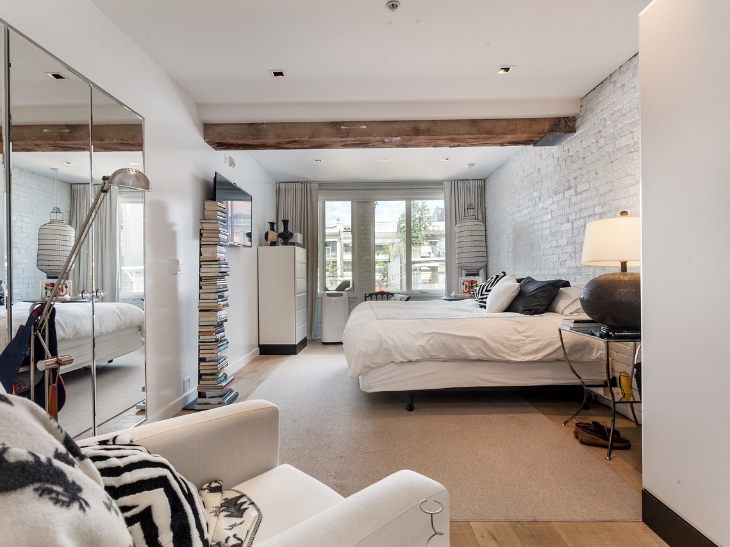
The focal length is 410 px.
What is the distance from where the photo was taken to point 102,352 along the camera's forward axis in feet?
7.41

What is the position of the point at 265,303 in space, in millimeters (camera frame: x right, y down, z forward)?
(-1308, 401, 5354)

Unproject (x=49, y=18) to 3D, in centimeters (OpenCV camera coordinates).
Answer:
(-148, -120, 191)

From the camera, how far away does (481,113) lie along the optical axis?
3.60 m

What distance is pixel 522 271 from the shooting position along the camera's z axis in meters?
4.86

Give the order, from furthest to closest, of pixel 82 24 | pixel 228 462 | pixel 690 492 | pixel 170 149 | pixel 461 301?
1. pixel 461 301
2. pixel 170 149
3. pixel 82 24
4. pixel 690 492
5. pixel 228 462

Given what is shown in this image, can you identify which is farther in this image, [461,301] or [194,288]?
[461,301]

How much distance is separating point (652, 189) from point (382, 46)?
6.05 ft

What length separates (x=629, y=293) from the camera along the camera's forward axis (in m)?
2.17

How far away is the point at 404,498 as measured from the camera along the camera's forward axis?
81cm

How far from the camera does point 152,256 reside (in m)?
2.72

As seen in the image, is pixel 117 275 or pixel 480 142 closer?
pixel 117 275

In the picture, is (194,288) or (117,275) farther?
(194,288)

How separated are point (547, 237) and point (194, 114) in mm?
3521

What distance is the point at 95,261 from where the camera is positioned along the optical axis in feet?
7.28

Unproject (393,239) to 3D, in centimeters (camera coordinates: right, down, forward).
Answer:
(46, -54, 661)

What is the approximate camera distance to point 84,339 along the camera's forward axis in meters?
2.11

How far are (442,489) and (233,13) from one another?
101 inches

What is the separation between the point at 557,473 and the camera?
6.84 feet

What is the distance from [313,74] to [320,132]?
27.6 inches

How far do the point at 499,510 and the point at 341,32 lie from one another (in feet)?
8.85

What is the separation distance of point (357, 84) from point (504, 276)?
2.60 meters

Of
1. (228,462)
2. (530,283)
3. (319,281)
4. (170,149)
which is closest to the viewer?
(228,462)
